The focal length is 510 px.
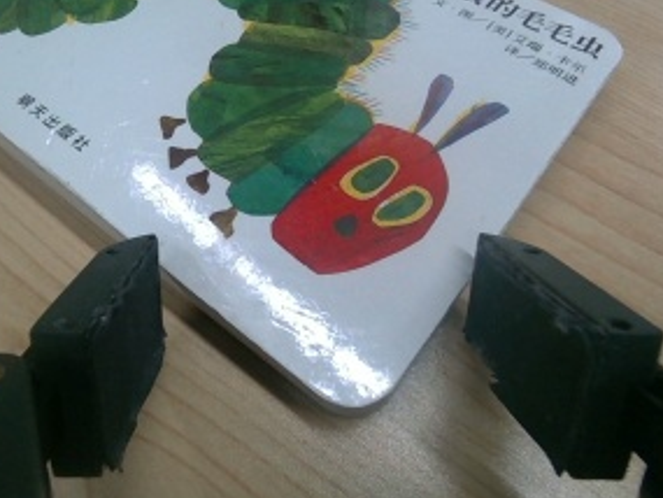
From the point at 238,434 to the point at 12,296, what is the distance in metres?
0.061

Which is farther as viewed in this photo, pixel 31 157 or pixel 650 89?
pixel 650 89

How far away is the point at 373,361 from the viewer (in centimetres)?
9.6

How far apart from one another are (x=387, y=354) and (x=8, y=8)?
144 mm

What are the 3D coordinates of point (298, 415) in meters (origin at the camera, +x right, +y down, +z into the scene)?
(-0.007, 0.033, 0.100)

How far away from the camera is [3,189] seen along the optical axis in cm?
12.1

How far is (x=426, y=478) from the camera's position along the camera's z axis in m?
0.096

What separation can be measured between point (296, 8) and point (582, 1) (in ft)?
0.310

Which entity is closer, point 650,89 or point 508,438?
point 508,438

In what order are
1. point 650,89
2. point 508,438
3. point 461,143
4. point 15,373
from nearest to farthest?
point 15,373 → point 508,438 → point 461,143 → point 650,89

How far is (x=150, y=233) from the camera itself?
0.087m

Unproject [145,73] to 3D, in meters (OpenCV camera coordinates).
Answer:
(-0.049, -0.046, 0.127)

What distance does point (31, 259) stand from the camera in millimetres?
112

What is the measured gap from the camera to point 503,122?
0.126 m

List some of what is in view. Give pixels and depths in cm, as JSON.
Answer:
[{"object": "book", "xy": [245, 110], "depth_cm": 12.3}]

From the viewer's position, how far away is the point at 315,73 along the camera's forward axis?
0.130m

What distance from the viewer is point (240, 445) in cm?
9.6

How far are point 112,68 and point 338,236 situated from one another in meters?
0.077
